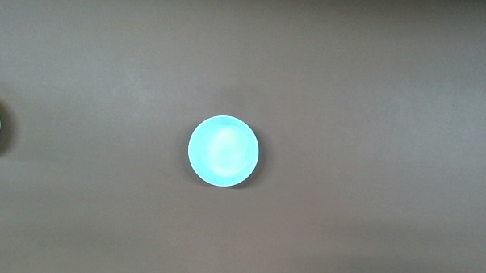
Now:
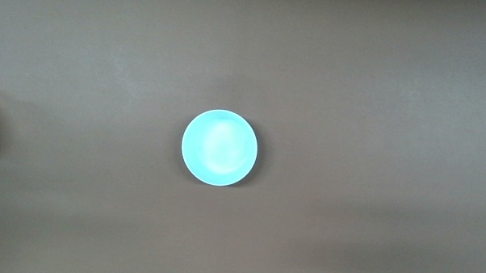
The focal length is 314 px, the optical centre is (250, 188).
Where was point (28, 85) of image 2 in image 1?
[46, 92]
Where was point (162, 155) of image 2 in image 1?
[169, 158]
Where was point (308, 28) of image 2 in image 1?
[306, 42]
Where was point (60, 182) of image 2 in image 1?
[72, 184]
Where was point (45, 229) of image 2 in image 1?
[56, 229]
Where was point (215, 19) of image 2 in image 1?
[220, 34]
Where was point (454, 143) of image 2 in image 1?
[442, 148]
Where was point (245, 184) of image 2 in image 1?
[246, 186]
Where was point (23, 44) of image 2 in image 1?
[43, 55]
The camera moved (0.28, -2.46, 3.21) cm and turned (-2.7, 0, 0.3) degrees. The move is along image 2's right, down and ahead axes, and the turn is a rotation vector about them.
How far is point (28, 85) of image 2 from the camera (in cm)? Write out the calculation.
Same point in image 1: (46, 92)
Lens distortion: small
Corrected for the turn = (46, 92) rotated by (2.7, 0, -0.3) degrees = (42, 77)
Disparity in x = 42 - 28 = 14 px
Pixels from centre = 42 - 250 = -208 px
Depth = (focal length * move right - pixels from centre * move ahead) / disparity = (314 * 0.28 - (-208) * 3.21) / 14 = (87.92 - (-667.68)) / 14 = 755.6 / 14 = 54.0 cm
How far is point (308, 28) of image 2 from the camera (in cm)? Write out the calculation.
Same point in image 1: (306, 42)
Lens distortion: small
Corrected for the turn = (306, 42) rotated by (2.7, 0, -0.3) degrees = (306, 23)
Disparity in y = 23 - 28 = -5 px, too small to triangulate
Depth by eye ~ 49.5 cm
